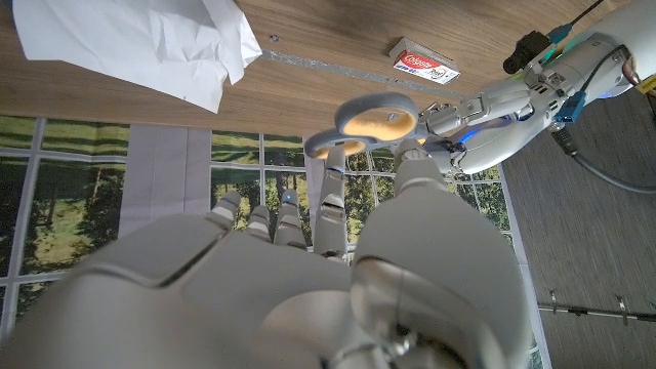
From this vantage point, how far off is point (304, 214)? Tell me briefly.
Depth: 59.9 centimeters.
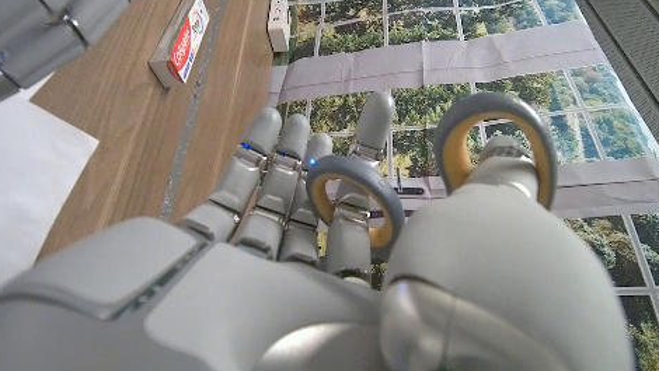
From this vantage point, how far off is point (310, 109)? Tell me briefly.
Depth: 78.3 centimeters.
